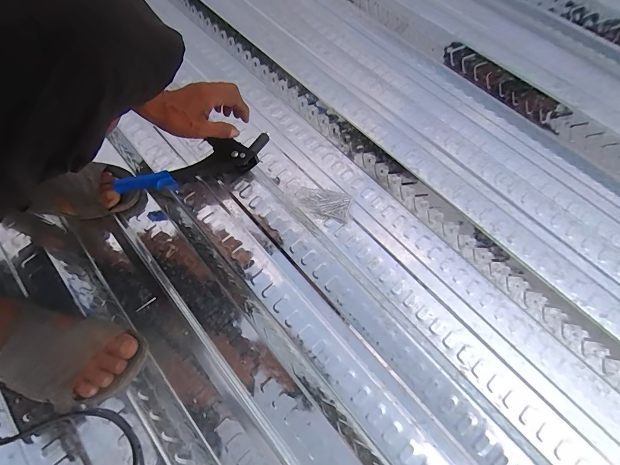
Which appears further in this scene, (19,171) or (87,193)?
(87,193)

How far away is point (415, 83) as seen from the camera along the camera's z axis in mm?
717

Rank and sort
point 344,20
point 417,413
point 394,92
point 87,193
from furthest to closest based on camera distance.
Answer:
1. point 344,20
2. point 394,92
3. point 87,193
4. point 417,413

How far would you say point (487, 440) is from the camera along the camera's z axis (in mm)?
392

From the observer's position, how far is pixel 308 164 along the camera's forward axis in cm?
62.3

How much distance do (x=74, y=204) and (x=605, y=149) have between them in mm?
955

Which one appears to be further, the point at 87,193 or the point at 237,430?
the point at 87,193

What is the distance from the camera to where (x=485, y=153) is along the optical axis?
57.1 centimetres

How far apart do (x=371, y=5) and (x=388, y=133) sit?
16.68 inches

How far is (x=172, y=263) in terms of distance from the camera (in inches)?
21.63

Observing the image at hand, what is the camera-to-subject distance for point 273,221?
0.520 m

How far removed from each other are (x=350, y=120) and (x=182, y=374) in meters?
0.515

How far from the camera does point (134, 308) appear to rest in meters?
0.525

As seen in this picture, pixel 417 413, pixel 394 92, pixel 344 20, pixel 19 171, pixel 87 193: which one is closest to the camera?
pixel 19 171

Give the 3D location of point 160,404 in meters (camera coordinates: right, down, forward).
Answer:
(-0.212, 0.245, 0.461)

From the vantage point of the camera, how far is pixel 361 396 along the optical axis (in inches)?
16.44

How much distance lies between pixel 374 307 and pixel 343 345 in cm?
6.7

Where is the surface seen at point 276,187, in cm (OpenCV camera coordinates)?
(-6.1, -8.2, 59.6)

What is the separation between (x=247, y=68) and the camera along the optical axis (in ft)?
2.426

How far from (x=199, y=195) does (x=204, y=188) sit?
0.015 m

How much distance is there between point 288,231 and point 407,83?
45.8cm

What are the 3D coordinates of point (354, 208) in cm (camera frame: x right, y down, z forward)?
(8.1, -4.2, 58.5)

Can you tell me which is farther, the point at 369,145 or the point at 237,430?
the point at 369,145
